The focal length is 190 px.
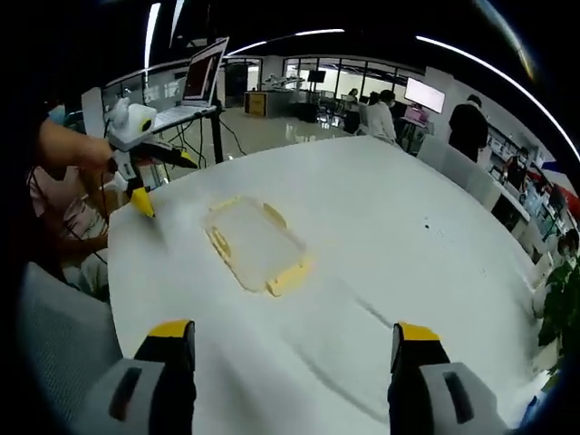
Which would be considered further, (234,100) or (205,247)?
(234,100)

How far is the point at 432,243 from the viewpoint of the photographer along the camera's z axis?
330 mm

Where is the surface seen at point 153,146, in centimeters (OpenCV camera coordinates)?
(-25.0, -15.3, 25.5)

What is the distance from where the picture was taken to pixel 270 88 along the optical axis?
4.052 meters

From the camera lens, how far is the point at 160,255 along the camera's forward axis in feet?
0.840

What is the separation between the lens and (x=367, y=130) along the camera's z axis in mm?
1917

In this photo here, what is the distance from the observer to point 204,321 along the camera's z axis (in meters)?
0.196

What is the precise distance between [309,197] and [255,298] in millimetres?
246

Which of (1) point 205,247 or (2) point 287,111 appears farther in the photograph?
(2) point 287,111

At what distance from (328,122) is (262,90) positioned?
2075mm

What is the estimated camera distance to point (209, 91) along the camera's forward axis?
415 millimetres

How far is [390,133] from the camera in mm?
1815

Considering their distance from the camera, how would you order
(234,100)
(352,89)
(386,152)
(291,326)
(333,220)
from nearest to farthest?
(291,326) → (333,220) → (386,152) → (352,89) → (234,100)

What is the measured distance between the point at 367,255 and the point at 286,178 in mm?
267

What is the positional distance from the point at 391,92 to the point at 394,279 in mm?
2386

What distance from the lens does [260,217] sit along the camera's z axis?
0.339 m

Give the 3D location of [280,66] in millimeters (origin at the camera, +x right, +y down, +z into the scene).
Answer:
(-312, -4889, 4107)

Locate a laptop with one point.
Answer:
(205, 72)
